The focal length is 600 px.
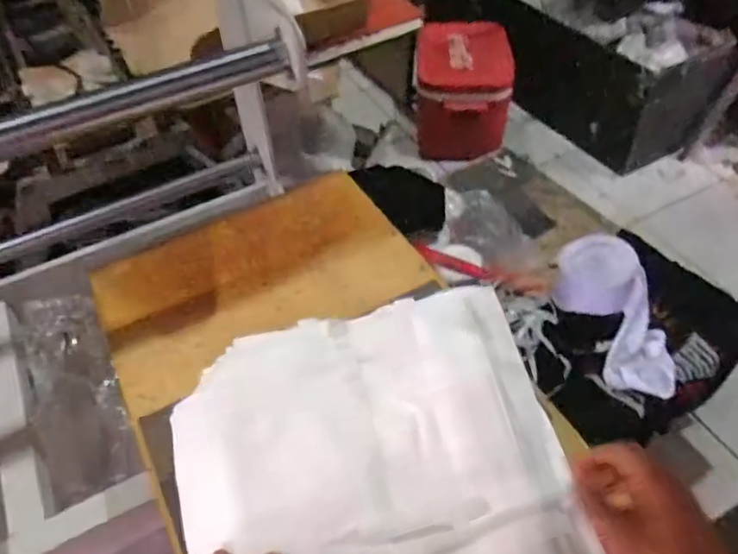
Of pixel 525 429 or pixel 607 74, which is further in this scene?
pixel 607 74

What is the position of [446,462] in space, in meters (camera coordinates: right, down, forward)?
(0.067, 0.163, 0.526)

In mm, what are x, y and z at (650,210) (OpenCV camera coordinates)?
(1018, -238, 2173)

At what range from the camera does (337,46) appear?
129.3 centimetres

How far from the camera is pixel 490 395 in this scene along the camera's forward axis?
54.6 cm

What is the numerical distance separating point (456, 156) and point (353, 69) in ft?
2.668

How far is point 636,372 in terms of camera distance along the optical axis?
1.142 m

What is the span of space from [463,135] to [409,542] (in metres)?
1.811

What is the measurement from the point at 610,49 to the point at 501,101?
43.6 centimetres

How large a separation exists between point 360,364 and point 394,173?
89.1cm

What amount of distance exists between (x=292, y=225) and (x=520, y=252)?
0.584 m

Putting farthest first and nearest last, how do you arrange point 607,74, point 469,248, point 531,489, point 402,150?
point 402,150 > point 607,74 > point 469,248 > point 531,489

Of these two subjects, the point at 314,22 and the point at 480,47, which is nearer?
the point at 314,22

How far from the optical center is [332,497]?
51.8 centimetres

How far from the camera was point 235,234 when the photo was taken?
0.860 meters

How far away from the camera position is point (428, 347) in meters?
0.582

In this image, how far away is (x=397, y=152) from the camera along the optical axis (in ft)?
7.713

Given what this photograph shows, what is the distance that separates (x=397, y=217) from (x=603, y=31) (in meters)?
1.360

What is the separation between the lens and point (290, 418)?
1.793ft

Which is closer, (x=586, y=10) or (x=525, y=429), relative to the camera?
(x=525, y=429)

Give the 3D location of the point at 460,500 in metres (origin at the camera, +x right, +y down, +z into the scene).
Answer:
(0.078, 0.190, 0.511)

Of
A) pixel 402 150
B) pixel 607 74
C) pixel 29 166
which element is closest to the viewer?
pixel 29 166

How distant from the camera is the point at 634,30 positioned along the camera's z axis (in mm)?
2016
